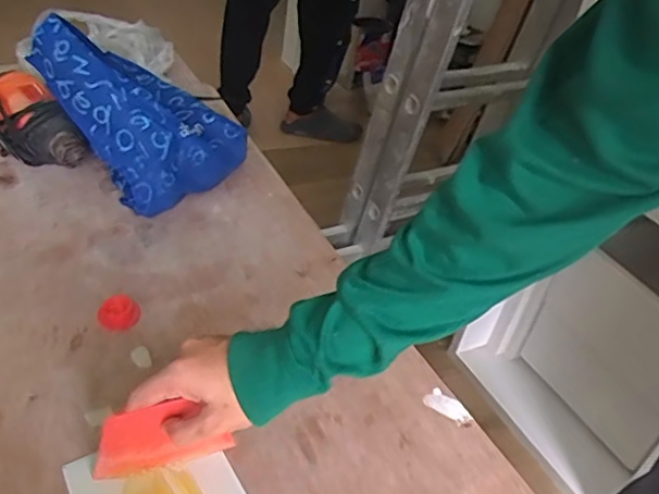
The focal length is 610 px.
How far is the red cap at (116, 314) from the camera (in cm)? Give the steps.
Edge pixels: (97, 312), (141, 312)
True size ≈ 4.6 cm
Size in the image = 141 - 97 = 44 px
Depth = focal length × true size / size in the image = 610 × 4.6 / 44 = 63.8 cm
